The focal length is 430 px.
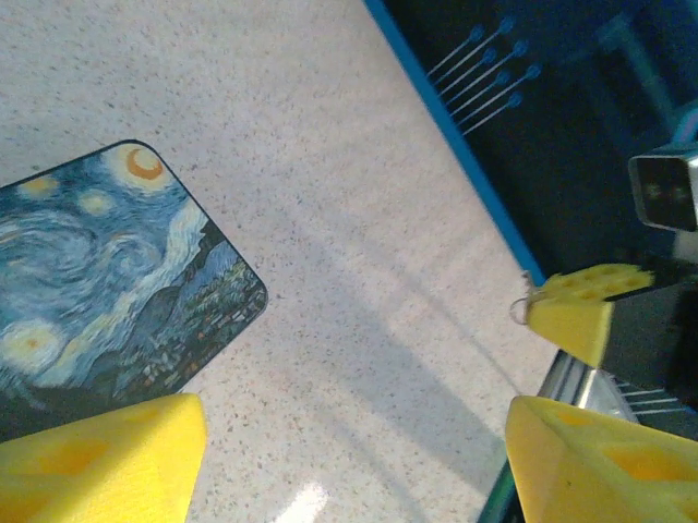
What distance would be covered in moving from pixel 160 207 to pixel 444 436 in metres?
0.342

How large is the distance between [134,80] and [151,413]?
1.140ft

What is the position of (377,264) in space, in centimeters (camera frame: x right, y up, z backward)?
(3.0, -0.3, -44.8)

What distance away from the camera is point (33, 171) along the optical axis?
275 mm

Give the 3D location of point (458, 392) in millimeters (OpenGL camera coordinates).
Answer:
(119, -143, -458)

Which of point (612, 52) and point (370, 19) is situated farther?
point (370, 19)

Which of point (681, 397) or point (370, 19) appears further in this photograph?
point (370, 19)

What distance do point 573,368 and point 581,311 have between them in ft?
1.633

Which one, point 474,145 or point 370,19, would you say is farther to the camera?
point 474,145

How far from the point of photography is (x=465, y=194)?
610mm

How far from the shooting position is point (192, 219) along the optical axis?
252 millimetres

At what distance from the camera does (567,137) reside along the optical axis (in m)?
0.592

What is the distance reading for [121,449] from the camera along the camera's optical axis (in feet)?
0.217

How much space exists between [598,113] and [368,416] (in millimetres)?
493

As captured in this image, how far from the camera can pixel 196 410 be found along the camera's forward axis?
90 mm

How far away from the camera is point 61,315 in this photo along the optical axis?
7.68 inches

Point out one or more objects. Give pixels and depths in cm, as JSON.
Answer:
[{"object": "tin", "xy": [98, 272], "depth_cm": 21.1}]

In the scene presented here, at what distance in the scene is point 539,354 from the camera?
589 millimetres
